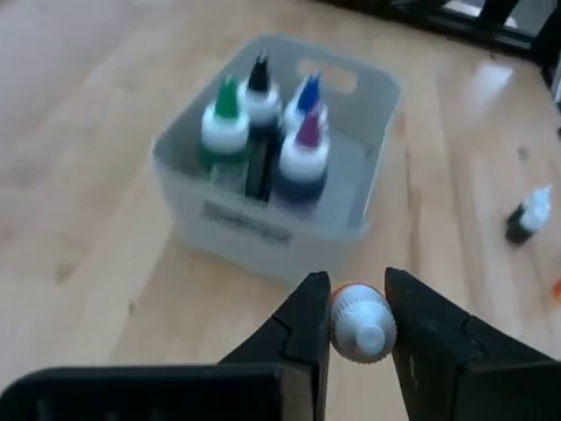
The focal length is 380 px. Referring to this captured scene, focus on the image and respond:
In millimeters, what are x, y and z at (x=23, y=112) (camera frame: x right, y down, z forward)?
(-224, -86, 354)

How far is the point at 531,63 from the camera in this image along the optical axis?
59.6 centimetres

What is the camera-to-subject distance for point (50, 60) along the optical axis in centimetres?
40.6

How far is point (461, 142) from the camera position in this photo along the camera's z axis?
42.5 cm

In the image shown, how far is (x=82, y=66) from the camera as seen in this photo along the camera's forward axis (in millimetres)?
408

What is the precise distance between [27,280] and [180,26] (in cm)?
35.8

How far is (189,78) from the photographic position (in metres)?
0.422

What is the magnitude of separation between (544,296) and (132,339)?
0.326 m

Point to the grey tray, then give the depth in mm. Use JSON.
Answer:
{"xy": [248, 220], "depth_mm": 236}

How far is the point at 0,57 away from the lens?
0.397m

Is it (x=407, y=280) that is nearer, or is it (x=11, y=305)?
(x=407, y=280)

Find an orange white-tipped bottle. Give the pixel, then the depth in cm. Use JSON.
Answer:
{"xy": [361, 324], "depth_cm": 8.0}

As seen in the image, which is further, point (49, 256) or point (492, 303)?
point (492, 303)

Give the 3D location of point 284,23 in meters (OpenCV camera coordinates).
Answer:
(0.007, -0.262, 0.535)

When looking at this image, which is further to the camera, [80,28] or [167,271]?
[80,28]

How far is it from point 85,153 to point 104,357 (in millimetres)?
178

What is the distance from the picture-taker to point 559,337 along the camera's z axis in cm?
28.2

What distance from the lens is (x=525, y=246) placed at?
0.338m

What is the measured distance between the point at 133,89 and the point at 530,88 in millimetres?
548

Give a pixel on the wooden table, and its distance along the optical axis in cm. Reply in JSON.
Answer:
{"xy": [48, 153], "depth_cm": 33.0}
